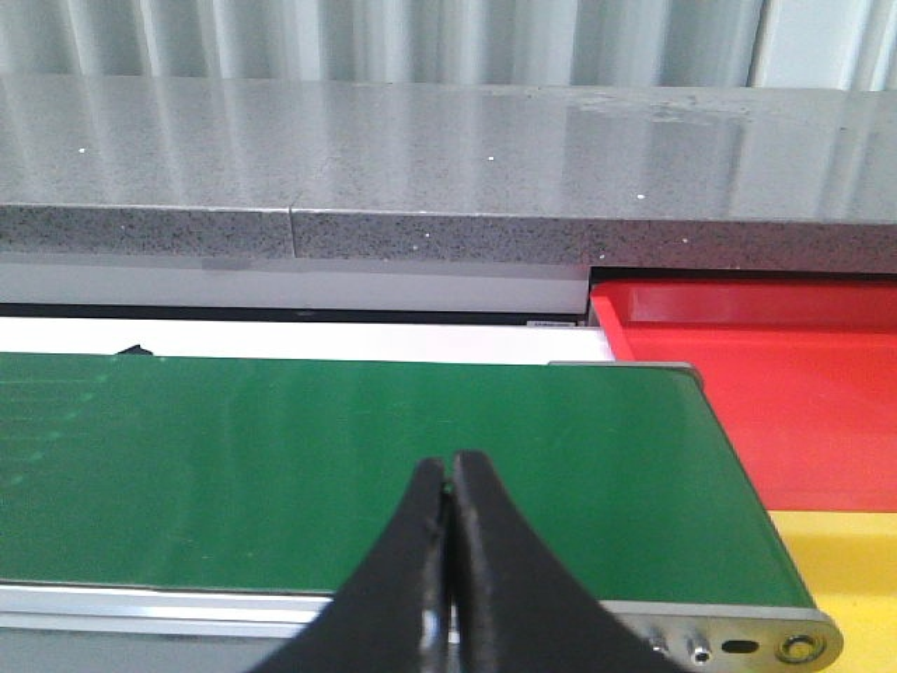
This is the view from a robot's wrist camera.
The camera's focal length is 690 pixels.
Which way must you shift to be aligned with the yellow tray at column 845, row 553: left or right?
Right.
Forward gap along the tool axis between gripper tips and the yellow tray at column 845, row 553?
159 millimetres.
